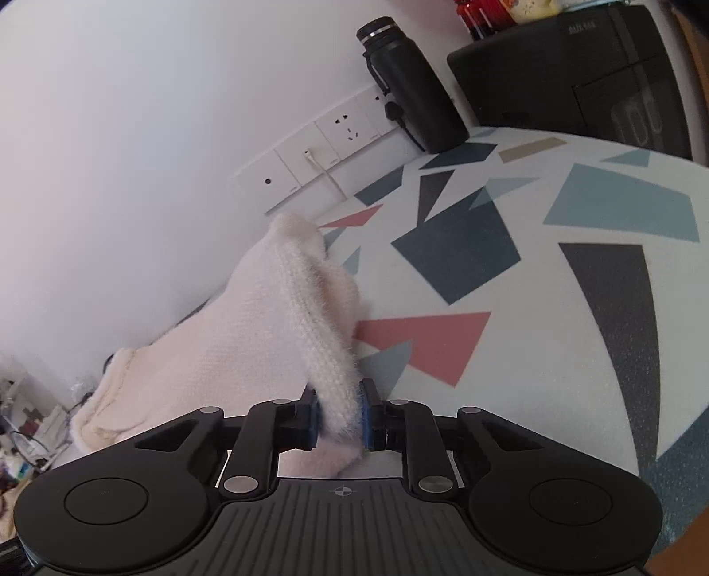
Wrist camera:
which of the sockets @ (346, 129) and the black flask @ (408, 89) does the camera see from farther away
the sockets
how far away is the black box @ (576, 71) from the camera in this shot
22.0 cm
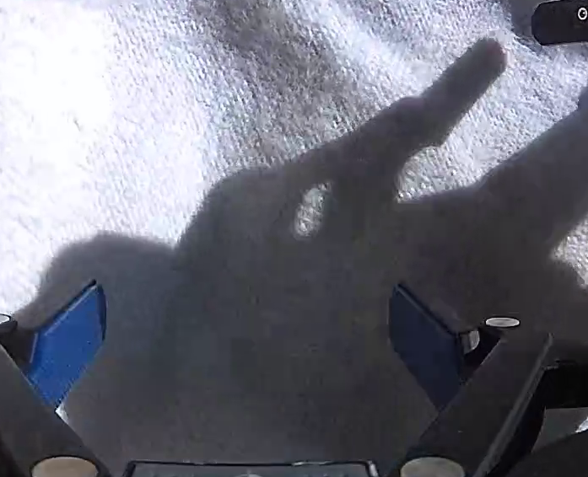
how far away is point (323, 77) from the camera in this shot
20.2 cm
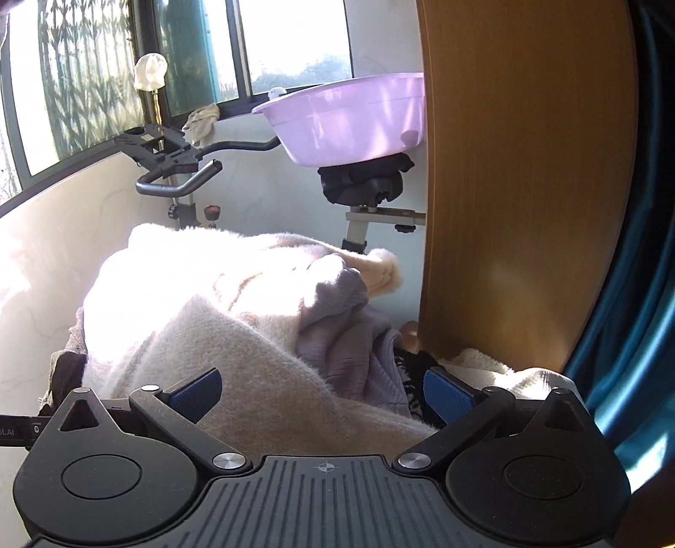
how far away is the lilac basin @ (349, 122) from the camera in this shot
56.4 cm
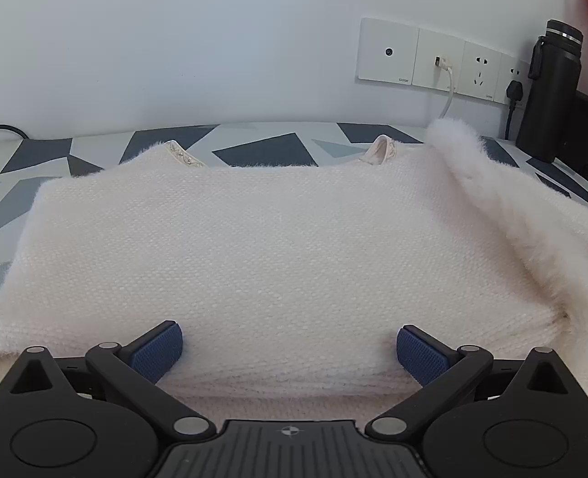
how far away is the table @ (251, 146) from the camera in this shot
35.4 cm
